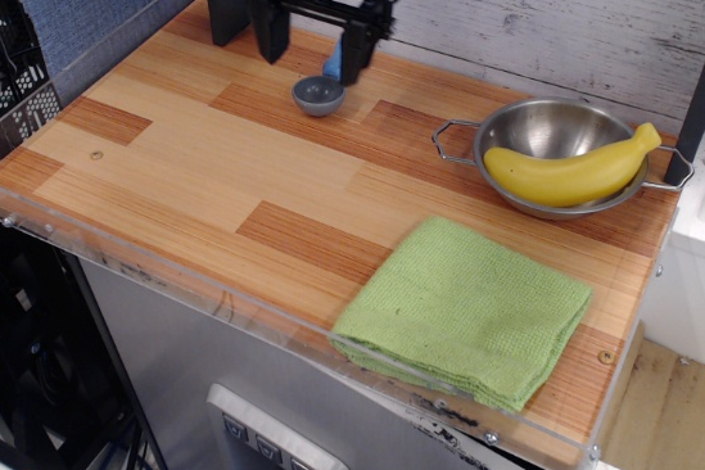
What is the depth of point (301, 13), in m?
0.479
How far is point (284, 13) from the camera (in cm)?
50.0
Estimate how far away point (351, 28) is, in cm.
45.9
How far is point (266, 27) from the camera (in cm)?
48.5
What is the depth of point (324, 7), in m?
0.470
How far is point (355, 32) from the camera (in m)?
0.460
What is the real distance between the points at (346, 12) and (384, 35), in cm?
2.7
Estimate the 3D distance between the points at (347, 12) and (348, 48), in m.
0.021
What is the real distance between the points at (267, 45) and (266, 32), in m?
0.010
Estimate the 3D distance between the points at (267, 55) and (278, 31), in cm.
1.7
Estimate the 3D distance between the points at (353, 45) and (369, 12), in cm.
2.2
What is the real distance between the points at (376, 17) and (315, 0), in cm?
4.0
